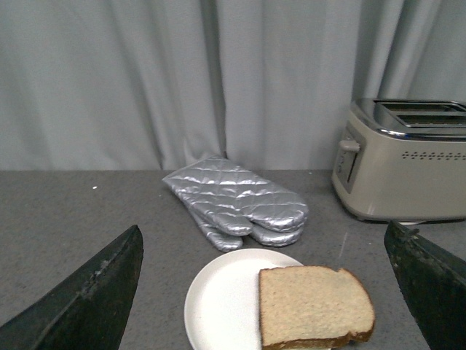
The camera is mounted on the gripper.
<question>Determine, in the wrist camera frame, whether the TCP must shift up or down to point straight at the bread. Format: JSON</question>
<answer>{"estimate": "down"}</answer>
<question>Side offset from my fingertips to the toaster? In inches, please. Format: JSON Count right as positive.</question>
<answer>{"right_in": 10.0}</answer>
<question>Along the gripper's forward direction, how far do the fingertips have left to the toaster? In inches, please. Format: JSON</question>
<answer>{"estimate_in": 12.7}</answer>
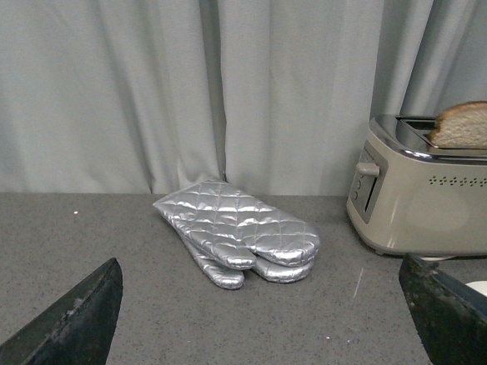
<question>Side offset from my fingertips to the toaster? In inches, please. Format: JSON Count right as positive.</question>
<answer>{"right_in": 10.2}</answer>
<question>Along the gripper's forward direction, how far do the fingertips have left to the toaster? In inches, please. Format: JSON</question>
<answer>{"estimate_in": 12.7}</answer>
